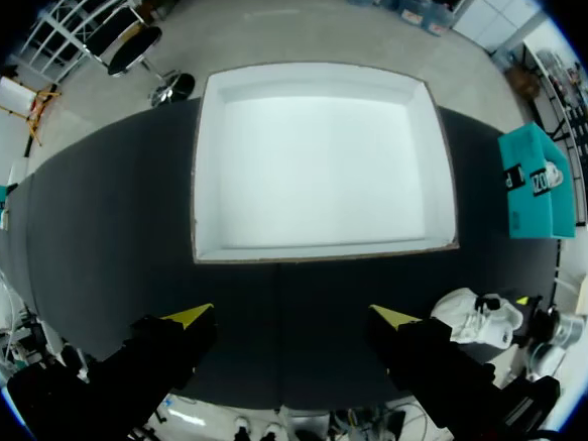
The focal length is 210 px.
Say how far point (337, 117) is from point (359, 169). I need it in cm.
10.6 cm
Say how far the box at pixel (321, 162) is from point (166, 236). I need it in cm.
31.2 cm
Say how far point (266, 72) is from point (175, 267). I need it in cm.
37.6 cm
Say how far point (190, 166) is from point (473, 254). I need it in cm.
62.1 cm
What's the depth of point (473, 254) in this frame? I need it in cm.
34.8 cm
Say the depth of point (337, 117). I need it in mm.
357 mm
